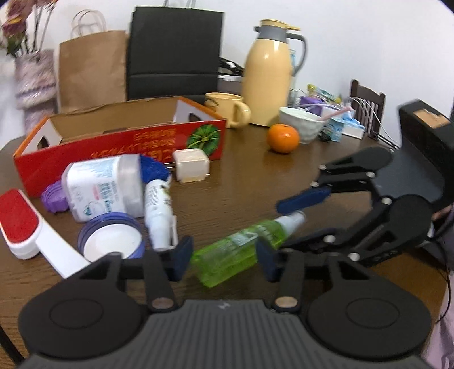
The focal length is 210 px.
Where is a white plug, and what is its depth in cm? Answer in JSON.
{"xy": [191, 165], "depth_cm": 27.9}
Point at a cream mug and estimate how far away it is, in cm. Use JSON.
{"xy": [227, 108], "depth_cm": 48.4}
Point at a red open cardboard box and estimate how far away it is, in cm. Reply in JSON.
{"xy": [119, 142], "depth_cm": 24.9}
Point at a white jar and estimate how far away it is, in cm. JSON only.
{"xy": [105, 187], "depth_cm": 17.9}
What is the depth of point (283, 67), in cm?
47.9
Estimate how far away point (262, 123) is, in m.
0.559
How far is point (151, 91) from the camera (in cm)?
49.3
